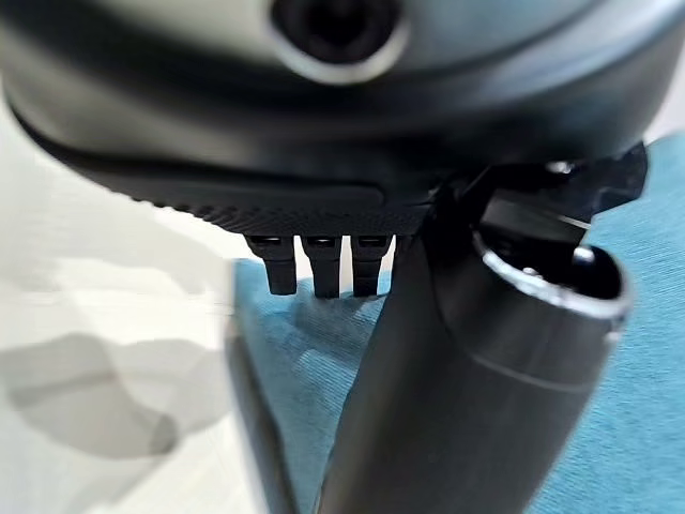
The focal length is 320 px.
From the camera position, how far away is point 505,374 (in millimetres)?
59

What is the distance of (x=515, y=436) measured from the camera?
0.064 metres

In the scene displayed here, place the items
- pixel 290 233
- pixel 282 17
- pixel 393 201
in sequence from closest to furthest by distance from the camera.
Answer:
pixel 282 17 < pixel 393 201 < pixel 290 233

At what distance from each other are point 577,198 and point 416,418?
0.055 meters

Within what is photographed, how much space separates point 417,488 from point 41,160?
0.208 m

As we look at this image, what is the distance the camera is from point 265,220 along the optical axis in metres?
0.082

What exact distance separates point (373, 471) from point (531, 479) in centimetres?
3.6

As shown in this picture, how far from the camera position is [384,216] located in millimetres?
79

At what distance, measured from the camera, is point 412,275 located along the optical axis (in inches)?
2.78

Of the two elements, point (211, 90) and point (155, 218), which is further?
point (155, 218)

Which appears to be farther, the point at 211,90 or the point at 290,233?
the point at 290,233

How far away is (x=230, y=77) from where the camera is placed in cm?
4.4

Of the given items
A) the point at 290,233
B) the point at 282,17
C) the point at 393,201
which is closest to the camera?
the point at 282,17

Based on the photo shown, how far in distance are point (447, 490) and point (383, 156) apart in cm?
7.3

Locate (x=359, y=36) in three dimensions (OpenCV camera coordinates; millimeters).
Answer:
(0, -30, 42)

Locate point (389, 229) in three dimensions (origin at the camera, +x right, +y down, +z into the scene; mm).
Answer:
(9, -11, 89)

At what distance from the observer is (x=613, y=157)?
5.8cm

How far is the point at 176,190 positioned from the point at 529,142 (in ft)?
0.211

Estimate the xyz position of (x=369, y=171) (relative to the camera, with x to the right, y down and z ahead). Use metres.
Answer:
(0.002, -0.018, 0.059)

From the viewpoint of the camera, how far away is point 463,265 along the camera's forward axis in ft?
0.197

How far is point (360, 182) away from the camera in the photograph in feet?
0.203

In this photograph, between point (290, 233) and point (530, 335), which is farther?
point (290, 233)
